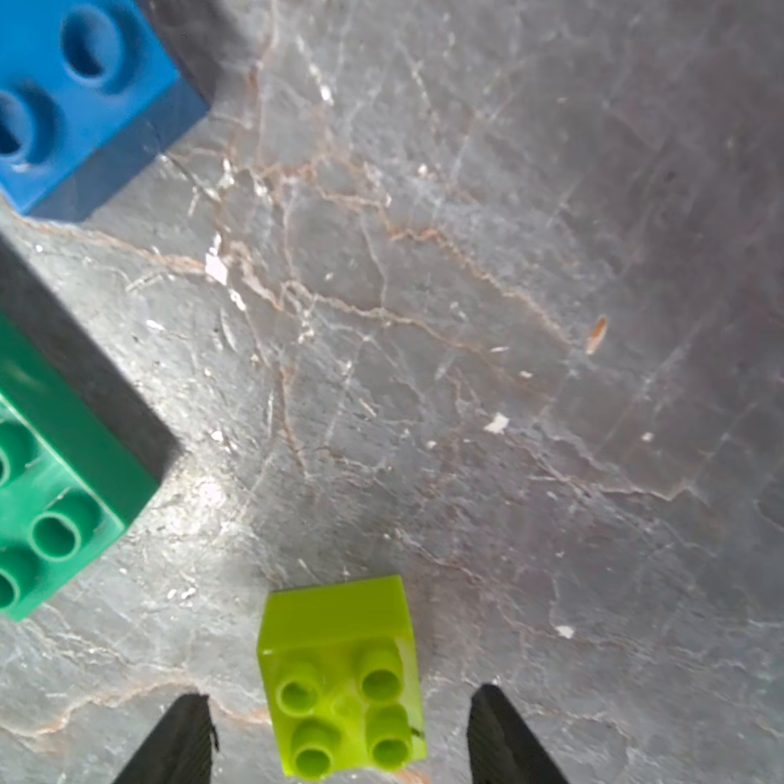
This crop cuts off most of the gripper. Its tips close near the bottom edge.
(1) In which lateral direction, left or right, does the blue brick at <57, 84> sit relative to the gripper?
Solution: left
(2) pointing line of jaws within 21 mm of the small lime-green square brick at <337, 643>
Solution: yes
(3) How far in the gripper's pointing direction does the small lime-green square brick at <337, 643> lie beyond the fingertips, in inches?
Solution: 0.4 in
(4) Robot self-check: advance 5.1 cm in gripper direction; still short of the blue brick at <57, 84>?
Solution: no
